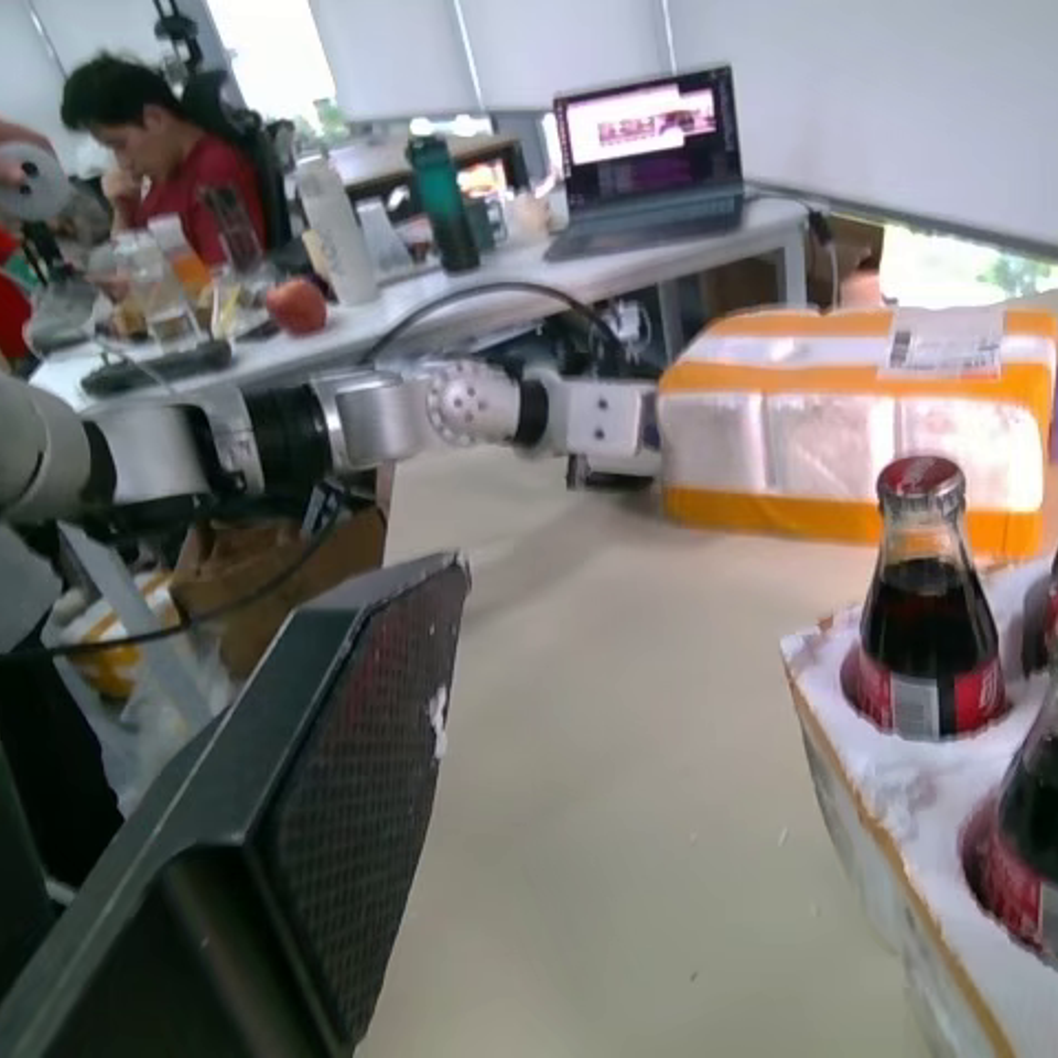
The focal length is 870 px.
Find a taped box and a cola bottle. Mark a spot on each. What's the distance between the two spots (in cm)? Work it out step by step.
Taped box: pixel (898, 799), depth ≈ 27.9 cm
Cola bottle: pixel (922, 673), depth ≈ 29.7 cm
Offset in the image plane ≈ 4.0 cm
Depth offset = 29.7 - 27.9 = 1.8 cm
Straight-line distance = sqrt(offset in the image plane^2 + depth offset^2) = sqrt(4.0^2 + 1.8^2) = 4.4 cm
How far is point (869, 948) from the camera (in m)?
0.33
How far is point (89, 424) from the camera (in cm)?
42.4
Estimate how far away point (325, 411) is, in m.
0.50
